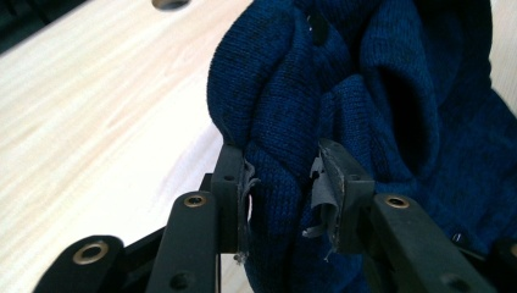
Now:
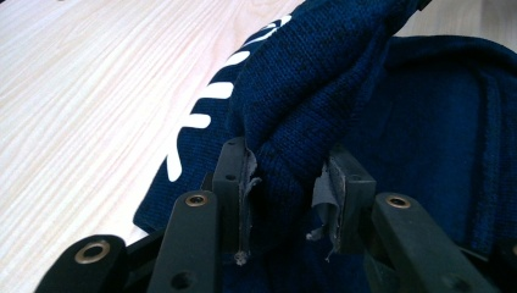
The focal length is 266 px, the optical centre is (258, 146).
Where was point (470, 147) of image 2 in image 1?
out of view
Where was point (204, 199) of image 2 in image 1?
on the gripper
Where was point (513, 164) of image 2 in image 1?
out of view
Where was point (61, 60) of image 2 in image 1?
[171, 93]
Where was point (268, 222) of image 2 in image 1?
moved
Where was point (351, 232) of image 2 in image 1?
on the gripper
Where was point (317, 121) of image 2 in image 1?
moved
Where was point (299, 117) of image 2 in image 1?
moved
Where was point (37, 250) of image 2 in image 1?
out of view
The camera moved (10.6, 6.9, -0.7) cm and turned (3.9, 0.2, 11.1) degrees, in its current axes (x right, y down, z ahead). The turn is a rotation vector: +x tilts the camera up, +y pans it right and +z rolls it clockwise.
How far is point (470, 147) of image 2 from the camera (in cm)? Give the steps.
In image 1: out of view, so can't triangulate
Estimated depth ≈ 16.0 cm
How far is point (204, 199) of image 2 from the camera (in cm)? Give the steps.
In image 1: it moves with the camera, so can't triangulate
Estimated depth ≈ 7.2 cm
